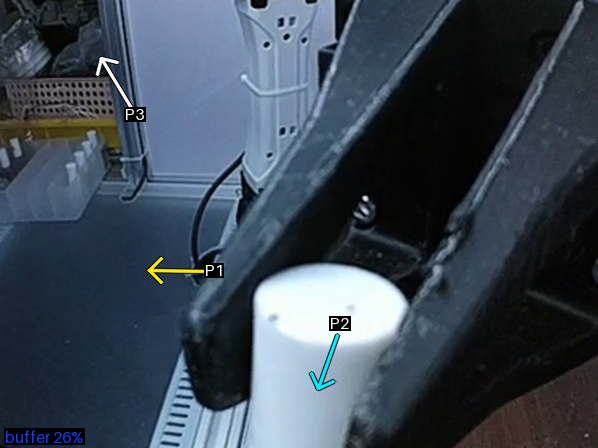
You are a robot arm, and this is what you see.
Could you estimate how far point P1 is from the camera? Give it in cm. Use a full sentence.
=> Point P1 sits 66.3cm from the camera.
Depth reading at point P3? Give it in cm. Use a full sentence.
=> Point P3 sits 85.2cm from the camera.
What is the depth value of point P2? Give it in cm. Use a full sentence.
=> The distance between the lens and point P2 is 5.5cm.
